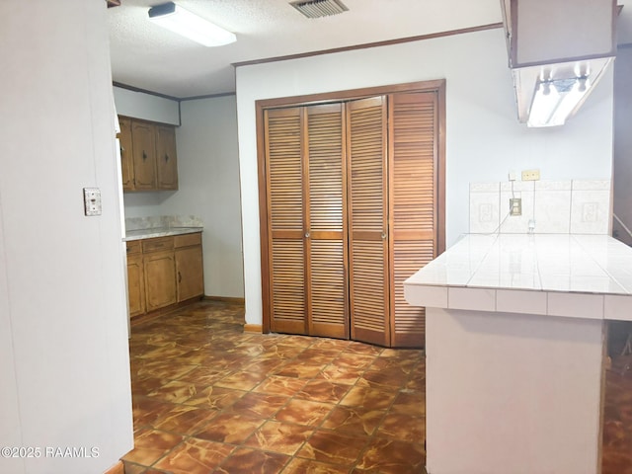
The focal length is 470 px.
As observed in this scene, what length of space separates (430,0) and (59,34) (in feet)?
6.65

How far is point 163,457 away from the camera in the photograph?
2.20 m

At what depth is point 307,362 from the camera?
3.42m

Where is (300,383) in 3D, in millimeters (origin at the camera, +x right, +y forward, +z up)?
(-98, 3037, -940)

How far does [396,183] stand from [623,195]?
182 cm

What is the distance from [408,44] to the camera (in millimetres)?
3525

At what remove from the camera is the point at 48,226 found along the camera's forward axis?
1.73m

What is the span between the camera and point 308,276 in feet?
13.1

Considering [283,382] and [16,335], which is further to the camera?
[283,382]

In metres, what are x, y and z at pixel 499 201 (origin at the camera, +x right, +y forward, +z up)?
(1.29, 3.34, 0.25)

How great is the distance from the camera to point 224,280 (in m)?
5.54

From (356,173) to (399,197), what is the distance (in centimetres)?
40

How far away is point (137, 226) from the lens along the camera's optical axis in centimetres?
543

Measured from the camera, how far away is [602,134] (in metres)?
3.12

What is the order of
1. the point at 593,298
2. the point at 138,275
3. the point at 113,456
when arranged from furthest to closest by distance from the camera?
the point at 138,275
the point at 113,456
the point at 593,298

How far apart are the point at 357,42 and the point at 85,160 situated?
239 cm

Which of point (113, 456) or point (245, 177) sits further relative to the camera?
point (245, 177)

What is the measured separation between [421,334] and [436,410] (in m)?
1.77

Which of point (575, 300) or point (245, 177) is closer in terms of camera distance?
point (575, 300)

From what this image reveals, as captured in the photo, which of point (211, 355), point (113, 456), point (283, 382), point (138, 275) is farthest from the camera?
point (138, 275)

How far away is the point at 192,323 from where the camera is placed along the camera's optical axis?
4680mm

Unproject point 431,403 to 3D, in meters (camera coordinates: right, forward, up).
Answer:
(0.45, 1.85, -0.65)

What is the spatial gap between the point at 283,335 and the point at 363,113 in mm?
1987
